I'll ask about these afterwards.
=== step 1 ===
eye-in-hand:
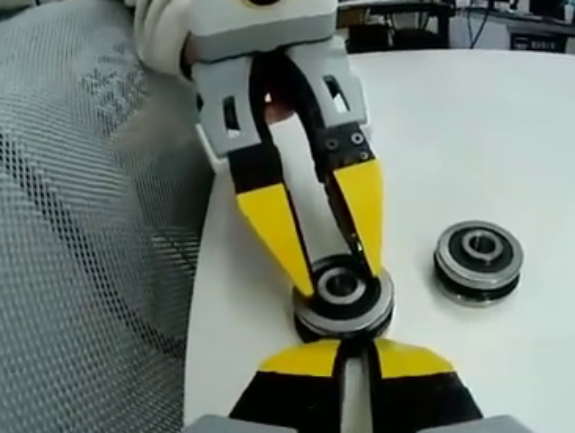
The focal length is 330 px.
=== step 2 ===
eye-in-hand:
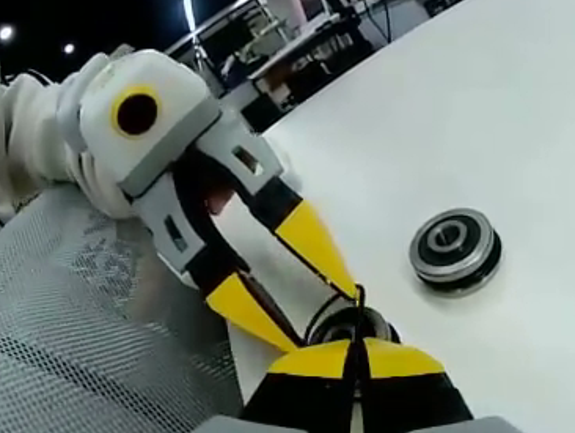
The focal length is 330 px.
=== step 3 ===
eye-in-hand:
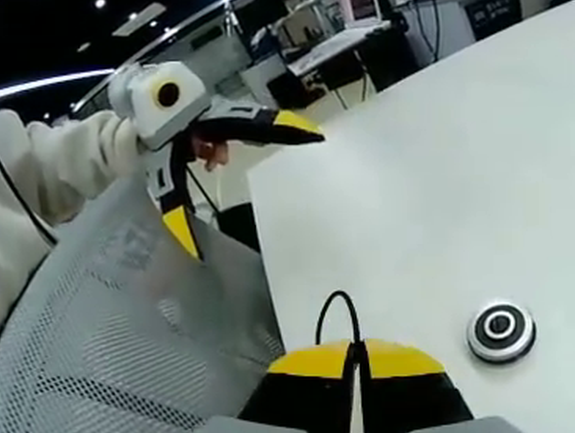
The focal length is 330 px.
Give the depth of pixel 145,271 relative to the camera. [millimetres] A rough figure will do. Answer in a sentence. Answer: Pixel 145,271 sits about 269 mm away.
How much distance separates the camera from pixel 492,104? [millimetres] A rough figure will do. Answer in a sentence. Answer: It's about 377 mm away.
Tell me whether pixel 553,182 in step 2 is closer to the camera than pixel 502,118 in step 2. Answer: Yes.
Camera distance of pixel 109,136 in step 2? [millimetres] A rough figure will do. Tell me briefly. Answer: 151 mm, roughly.
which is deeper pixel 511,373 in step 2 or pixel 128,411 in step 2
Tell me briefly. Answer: Pixel 128,411 in step 2.
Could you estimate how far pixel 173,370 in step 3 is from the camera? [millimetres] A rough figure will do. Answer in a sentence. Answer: That's 209 mm.
